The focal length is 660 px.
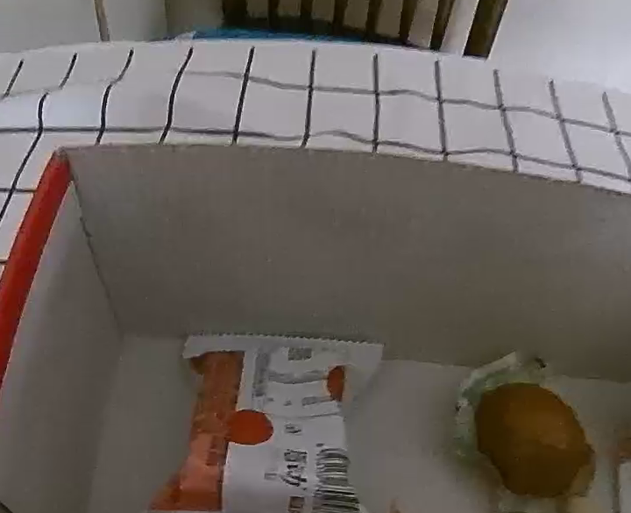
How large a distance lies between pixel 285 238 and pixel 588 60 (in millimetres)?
1035

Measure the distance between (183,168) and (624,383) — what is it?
0.200 m

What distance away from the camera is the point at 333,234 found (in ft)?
0.696

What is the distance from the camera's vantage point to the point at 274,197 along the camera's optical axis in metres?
0.201

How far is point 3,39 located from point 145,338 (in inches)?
13.28

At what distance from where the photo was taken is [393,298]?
233 millimetres

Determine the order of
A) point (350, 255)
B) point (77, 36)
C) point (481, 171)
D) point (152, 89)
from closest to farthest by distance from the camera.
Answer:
point (481, 171) < point (350, 255) < point (152, 89) < point (77, 36)

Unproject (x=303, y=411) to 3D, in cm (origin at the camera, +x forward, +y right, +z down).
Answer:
(21.1, -0.4, 5.1)

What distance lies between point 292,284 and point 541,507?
123 mm

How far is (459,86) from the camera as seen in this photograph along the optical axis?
1.260 ft

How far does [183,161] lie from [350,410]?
4.63 inches

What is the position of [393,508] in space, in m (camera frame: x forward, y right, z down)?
(0.222, 0.028, 0.090)

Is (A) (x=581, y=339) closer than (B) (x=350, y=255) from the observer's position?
No

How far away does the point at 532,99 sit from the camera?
38.3 cm

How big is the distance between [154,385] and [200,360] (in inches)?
1.04

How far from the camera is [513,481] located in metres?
0.220

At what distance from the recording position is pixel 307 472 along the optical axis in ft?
0.622

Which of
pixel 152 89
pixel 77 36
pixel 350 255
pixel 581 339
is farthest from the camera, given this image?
pixel 77 36

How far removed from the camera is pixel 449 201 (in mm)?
198

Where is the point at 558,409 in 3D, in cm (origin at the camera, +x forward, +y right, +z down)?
(22.5, 9.0, 5.4)

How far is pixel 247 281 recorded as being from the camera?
232mm

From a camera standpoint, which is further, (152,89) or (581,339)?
(152,89)

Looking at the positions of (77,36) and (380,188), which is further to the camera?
(77,36)
